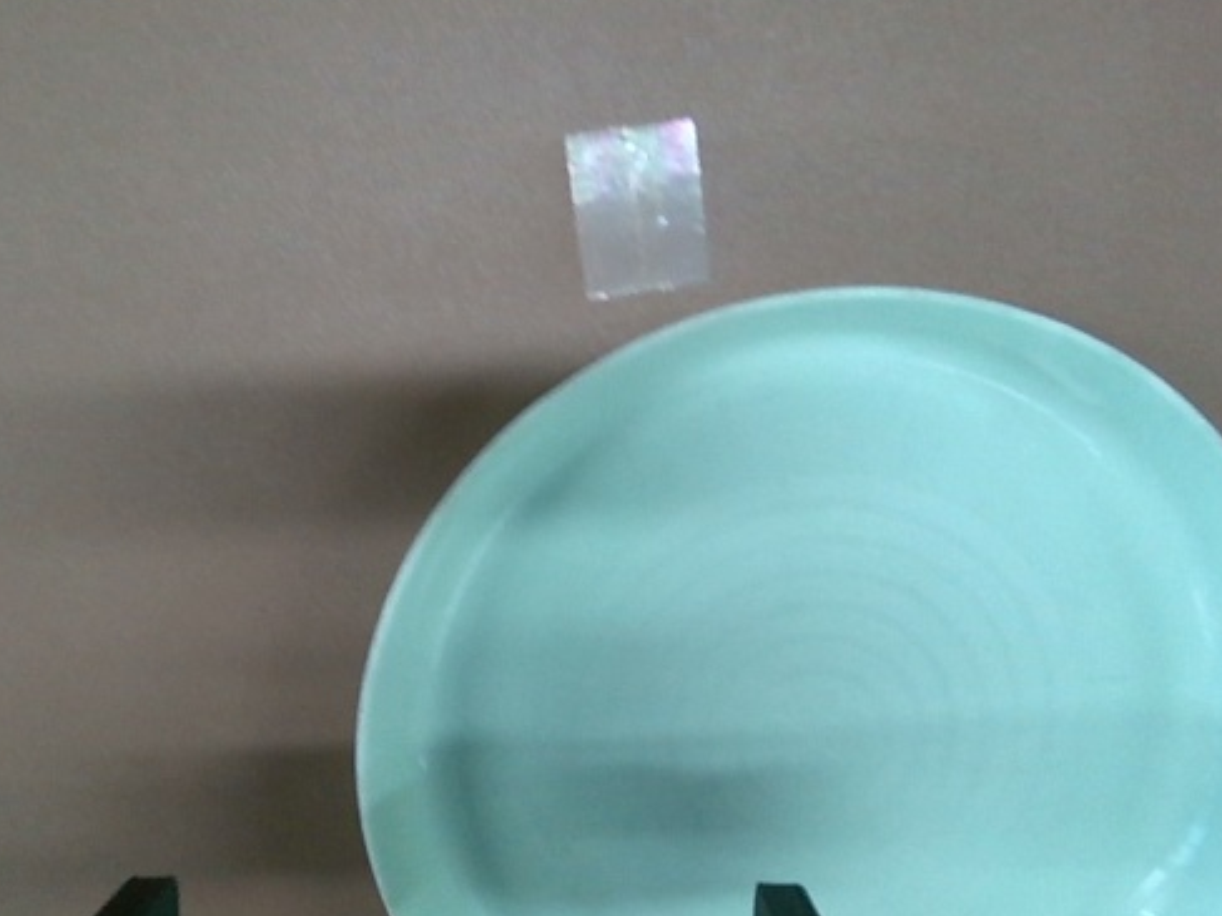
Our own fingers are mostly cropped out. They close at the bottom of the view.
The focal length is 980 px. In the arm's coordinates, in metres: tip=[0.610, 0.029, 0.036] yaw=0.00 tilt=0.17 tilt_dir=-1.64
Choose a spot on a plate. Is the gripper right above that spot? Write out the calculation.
Plate: pixel (869, 598)
Spot straight below the gripper: (481, 788)
Error right in the picture ≈ 0.079 m
Error up in the picture ≈ 0.038 m
Picture right, in the arm's axes = (cos(yaw), sin(yaw)) = (cos(0.00), sin(0.00)) = (1.000, 0.000)
Picture up, in the arm's axes = (-sin(yaw), cos(yaw)) = (0.000, 1.000)
Move = error right × picture right + error up × picture up = 0.079 × (1.000, 0.000) + 0.038 × (0.000, 1.000) = (0.079, 0.038) m
Target = tip + move = (0.610, 0.029) + (0.079, 0.038) = (0.689, 0.067) m
Distance to move = √(0.079² + 0.038²) = 0.088 m
Lined up (within 0.02 m)? 0.088 ≥ 0.02, so no
